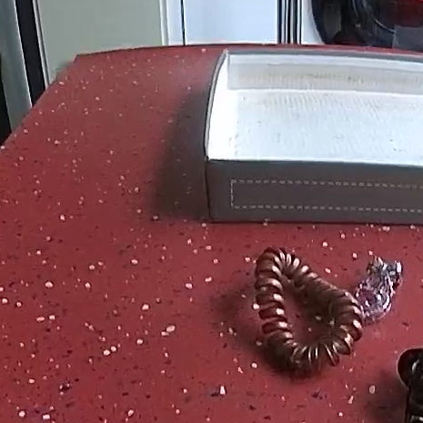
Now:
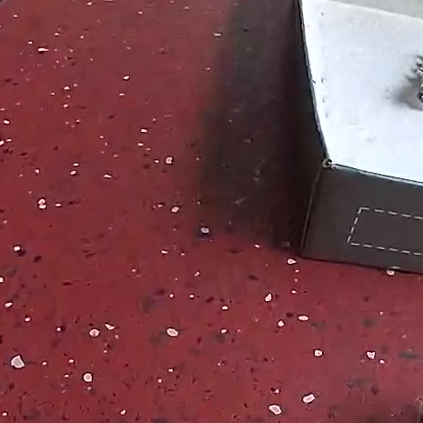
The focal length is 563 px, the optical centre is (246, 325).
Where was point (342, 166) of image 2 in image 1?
[217, 160]
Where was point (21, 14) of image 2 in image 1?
[40, 122]
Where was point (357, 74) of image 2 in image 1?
[260, 130]
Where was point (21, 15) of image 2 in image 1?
[40, 123]
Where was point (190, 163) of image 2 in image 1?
[148, 191]
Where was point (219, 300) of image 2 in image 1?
[161, 246]
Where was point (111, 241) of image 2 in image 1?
[102, 229]
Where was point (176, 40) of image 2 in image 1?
[143, 128]
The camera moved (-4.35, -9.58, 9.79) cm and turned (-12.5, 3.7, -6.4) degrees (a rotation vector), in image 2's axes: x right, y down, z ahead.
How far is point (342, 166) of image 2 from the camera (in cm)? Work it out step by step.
In image 1: (217, 160)
Lens distortion: too large to triangulate
Estimated depth ≈ 13.9 cm
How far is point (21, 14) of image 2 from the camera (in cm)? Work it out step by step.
In image 1: (40, 122)
Lens distortion: too large to triangulate
Estimated depth ≈ 25.3 cm
